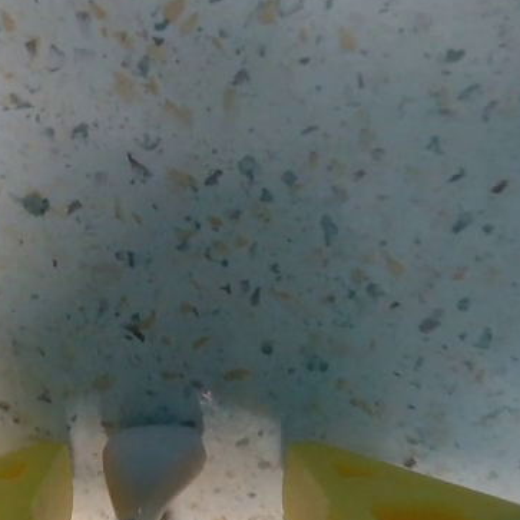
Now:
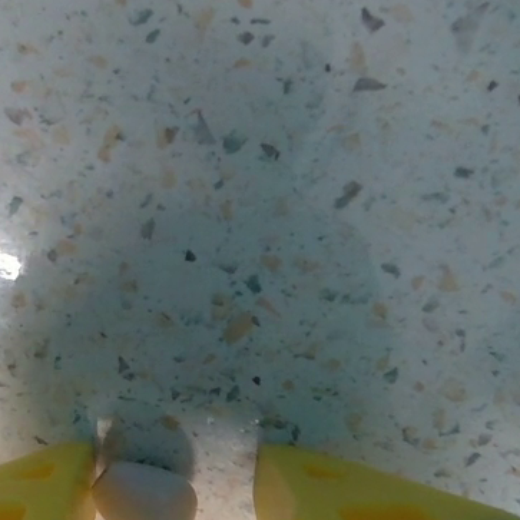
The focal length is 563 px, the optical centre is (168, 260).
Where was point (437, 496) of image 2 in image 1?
on the gripper
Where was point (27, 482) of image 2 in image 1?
on the gripper
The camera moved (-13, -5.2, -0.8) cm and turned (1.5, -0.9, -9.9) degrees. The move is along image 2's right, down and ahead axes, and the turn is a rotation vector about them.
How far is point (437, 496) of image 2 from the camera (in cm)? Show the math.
In image 1: it moves with the camera, so can't triangulate
Depth ~ 7.0 cm
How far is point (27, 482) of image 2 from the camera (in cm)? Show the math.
In image 1: it moves with the camera, so can't triangulate
Depth ~ 7.6 cm
